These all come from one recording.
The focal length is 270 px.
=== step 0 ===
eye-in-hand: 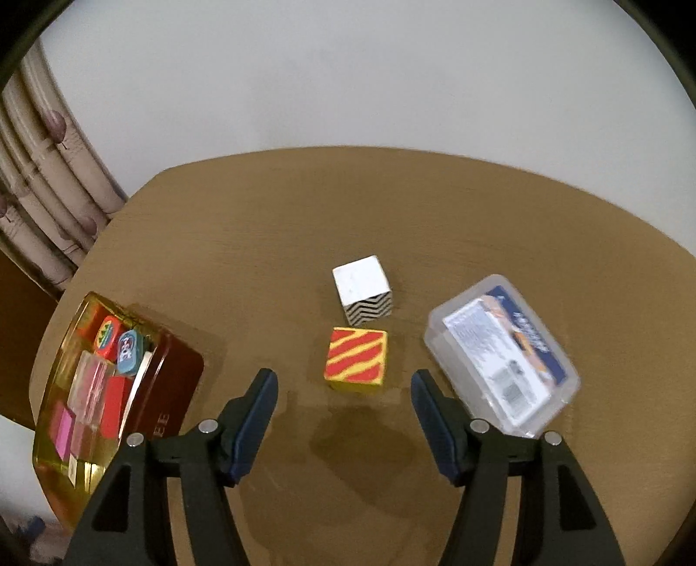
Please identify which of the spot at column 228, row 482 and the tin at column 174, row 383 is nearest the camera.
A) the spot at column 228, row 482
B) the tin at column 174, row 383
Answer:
A
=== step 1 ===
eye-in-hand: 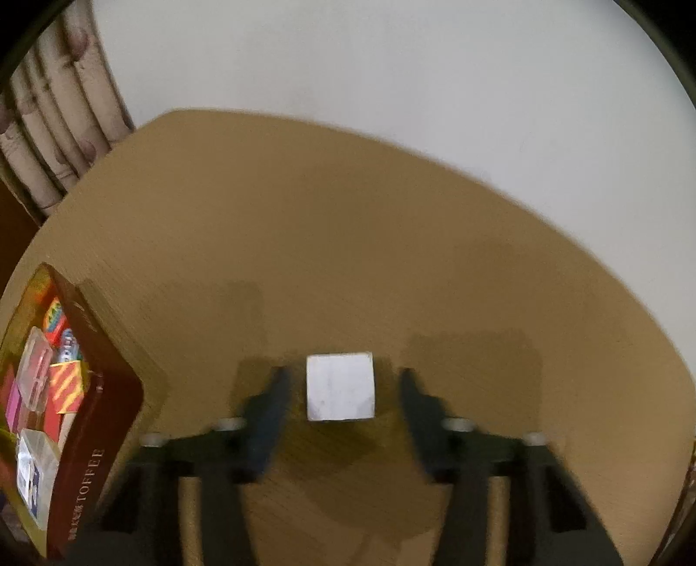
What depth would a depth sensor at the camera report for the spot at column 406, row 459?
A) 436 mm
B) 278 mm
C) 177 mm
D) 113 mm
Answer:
D
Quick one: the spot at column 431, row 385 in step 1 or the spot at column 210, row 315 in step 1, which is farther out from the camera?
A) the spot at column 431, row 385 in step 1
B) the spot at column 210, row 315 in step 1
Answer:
B
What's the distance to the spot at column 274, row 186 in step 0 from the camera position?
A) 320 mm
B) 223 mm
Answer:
A
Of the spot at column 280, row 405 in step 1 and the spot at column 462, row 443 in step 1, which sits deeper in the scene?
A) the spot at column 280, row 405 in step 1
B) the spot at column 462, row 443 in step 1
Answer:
A
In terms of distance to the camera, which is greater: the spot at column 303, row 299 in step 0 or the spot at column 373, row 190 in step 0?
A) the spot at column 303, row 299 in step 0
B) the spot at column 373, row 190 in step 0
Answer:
B
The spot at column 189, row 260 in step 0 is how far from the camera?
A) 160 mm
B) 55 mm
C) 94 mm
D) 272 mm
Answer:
D
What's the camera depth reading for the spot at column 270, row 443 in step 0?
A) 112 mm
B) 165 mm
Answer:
B
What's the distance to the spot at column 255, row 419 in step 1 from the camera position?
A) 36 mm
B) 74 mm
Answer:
B
